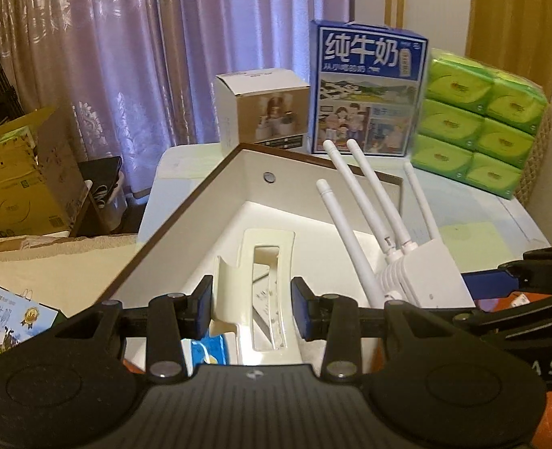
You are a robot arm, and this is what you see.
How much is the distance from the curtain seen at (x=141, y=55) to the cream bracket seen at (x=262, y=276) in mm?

roughly 1427 mm

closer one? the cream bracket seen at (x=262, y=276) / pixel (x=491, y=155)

the cream bracket seen at (x=262, y=276)

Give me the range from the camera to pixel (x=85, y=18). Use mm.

roughly 934 mm

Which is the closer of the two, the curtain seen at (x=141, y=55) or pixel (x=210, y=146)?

pixel (x=210, y=146)

